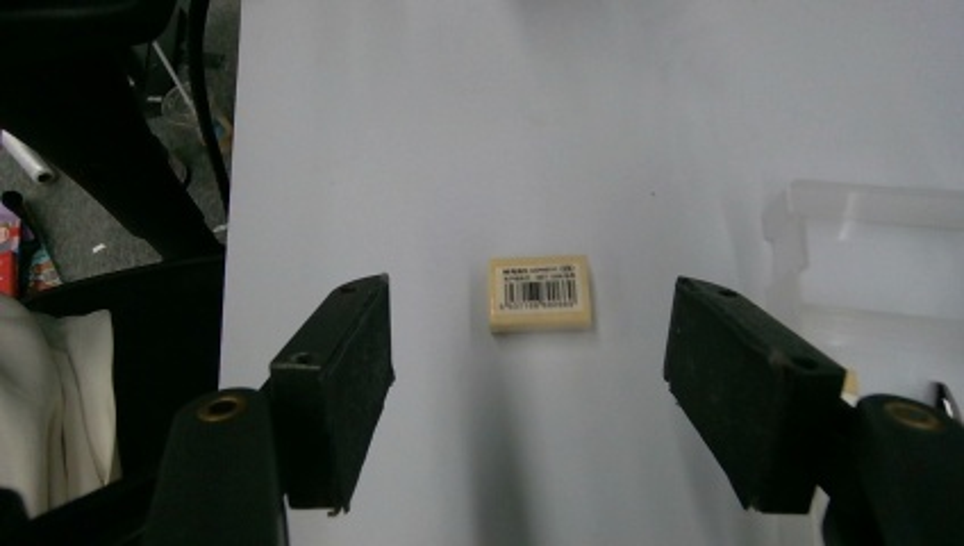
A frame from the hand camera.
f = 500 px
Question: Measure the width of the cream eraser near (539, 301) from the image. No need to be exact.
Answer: 32 mm, roughly.

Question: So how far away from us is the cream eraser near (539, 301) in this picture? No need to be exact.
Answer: It's roughly 157 mm from the lens.

